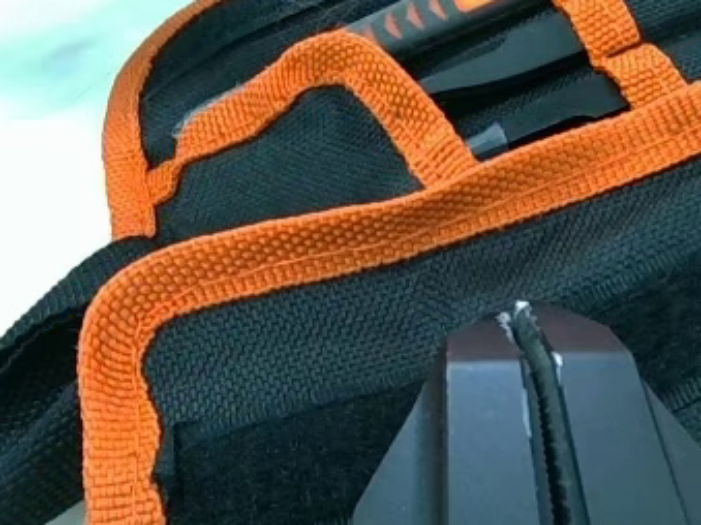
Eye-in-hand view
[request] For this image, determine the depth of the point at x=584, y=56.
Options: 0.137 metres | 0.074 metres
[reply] 0.137 metres
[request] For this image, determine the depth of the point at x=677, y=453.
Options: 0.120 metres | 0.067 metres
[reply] 0.067 metres
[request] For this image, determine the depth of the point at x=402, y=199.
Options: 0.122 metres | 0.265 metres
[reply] 0.122 metres
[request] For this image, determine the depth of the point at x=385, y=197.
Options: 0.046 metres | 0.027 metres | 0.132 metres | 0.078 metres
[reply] 0.132 metres
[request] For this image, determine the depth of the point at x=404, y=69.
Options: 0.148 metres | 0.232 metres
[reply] 0.148 metres
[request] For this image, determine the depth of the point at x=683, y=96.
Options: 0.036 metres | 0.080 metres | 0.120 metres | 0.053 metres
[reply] 0.120 metres
